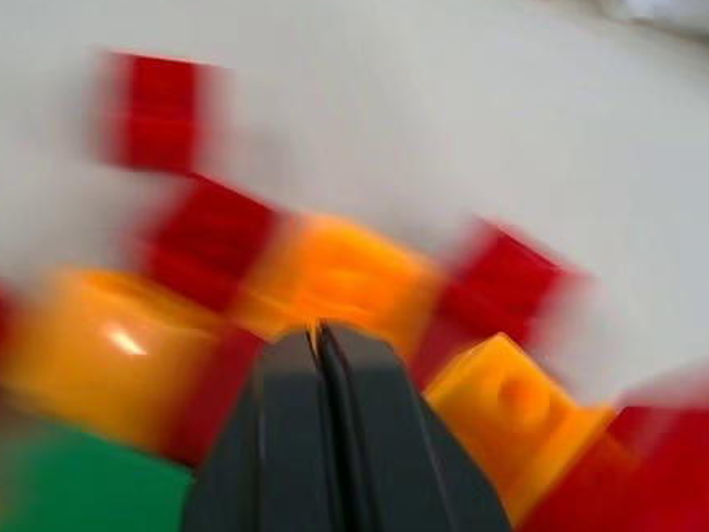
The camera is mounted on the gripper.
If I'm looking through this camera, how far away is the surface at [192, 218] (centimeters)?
17.0
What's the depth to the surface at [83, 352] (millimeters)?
129
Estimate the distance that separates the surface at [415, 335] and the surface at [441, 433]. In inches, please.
3.5
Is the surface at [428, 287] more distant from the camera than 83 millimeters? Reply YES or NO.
YES.
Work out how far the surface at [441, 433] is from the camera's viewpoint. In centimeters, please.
7.1
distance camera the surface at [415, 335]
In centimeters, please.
16.0
